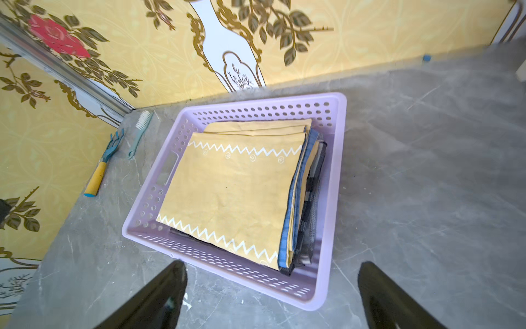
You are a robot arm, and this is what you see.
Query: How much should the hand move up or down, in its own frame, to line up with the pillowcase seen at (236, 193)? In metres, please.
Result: 0.080m down
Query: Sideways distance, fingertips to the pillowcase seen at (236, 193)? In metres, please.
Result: 0.051m to the left
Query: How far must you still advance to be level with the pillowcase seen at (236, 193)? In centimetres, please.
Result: 17.9cm
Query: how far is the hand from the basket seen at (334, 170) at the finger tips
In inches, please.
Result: 6.3in
